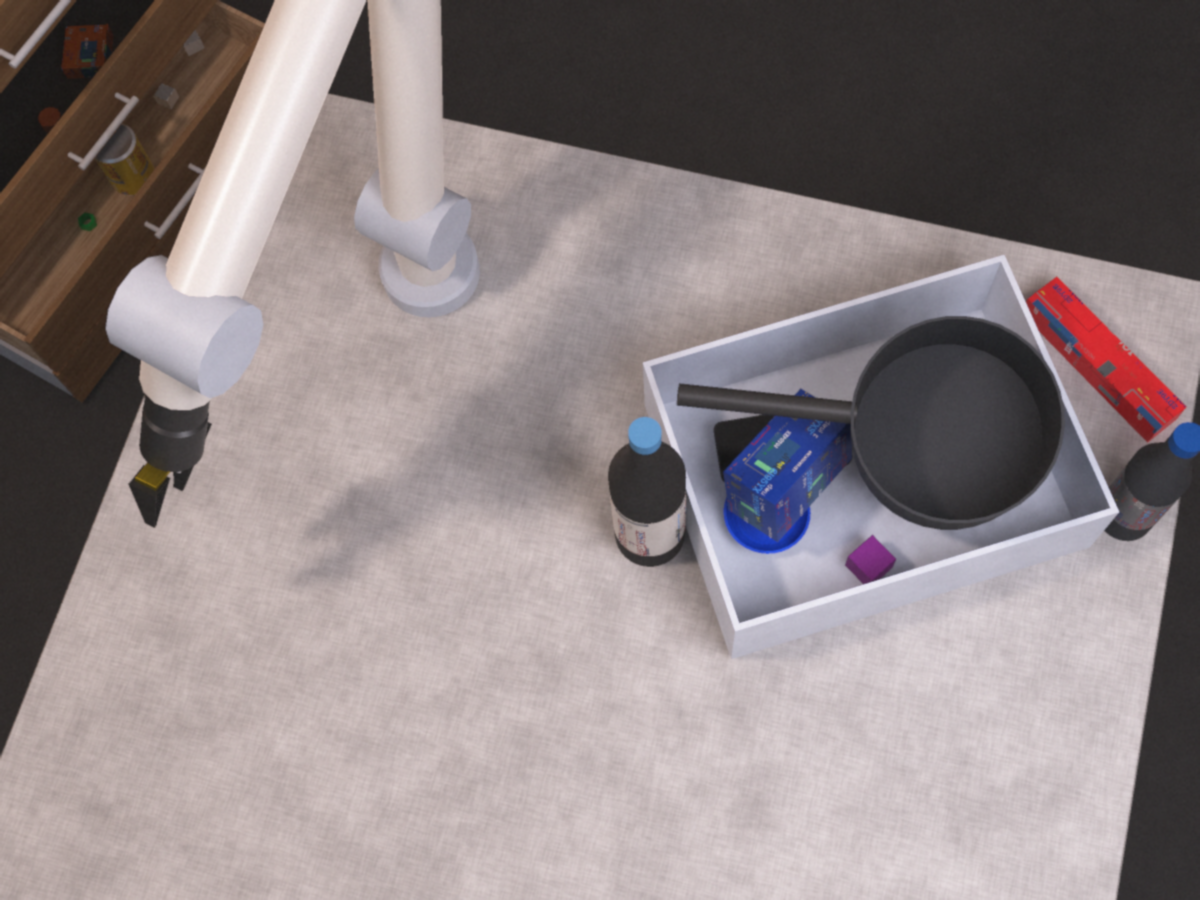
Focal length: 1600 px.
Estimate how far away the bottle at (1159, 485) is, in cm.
152.1
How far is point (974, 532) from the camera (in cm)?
170.7
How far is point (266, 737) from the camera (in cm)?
166.7
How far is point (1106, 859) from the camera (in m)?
1.587
